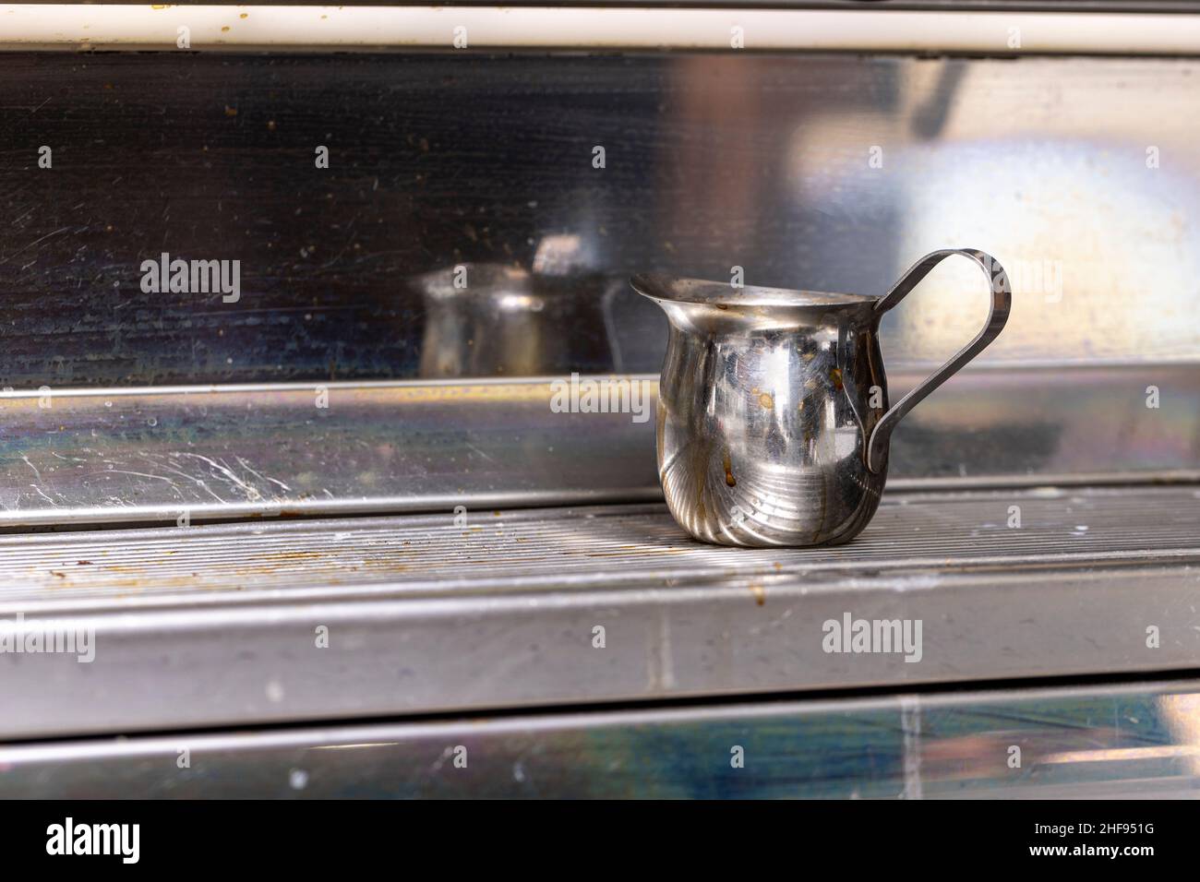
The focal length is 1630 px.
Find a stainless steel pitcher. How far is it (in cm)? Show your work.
Location: (783, 403)
Edge pixels: (667, 494), (988, 256)
Span in the image = sqrt((988 - 667)^2 + (494 - 256)^2) = 400 px
Actual span: about 9.4 cm
Distance = focal length * actual span / span in the image = 1630 * 9.4 / 400 = 38.3 cm
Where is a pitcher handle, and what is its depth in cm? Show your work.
Location: (953, 363)
Edge pixels: (869, 470), (984, 254)
Span in the image = sqrt((984 - 869)^2 + (470 - 254)^2) = 245 px
Actual span: about 5.7 cm
Distance = focal length * actual span / span in the image = 1630 * 5.7 / 245 = 37.9 cm
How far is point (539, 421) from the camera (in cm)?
46.0
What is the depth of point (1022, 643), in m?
0.358
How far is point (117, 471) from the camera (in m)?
0.443
